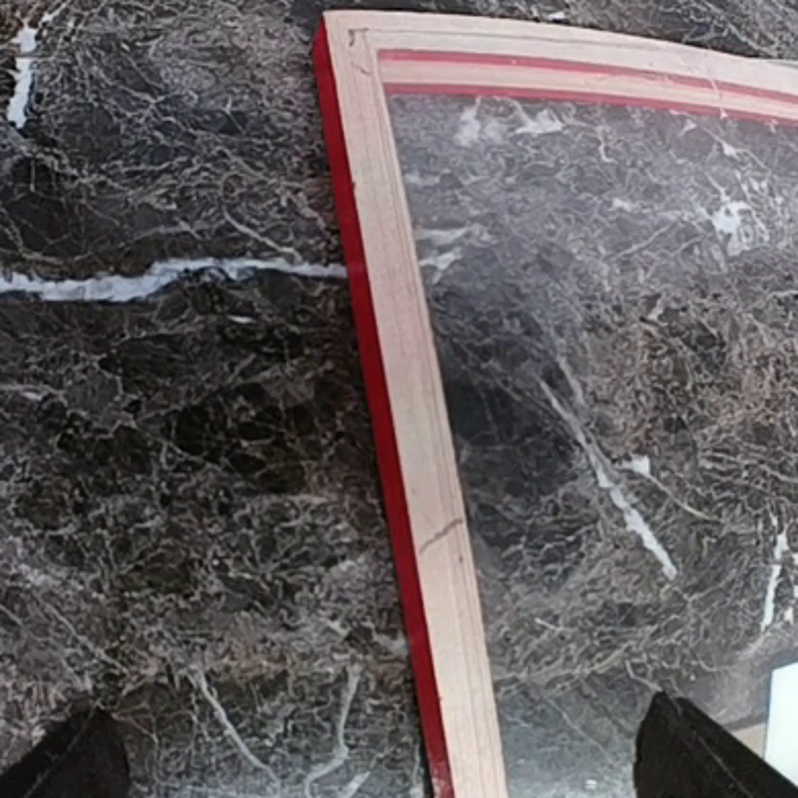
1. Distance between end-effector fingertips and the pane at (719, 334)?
approx. 210 mm
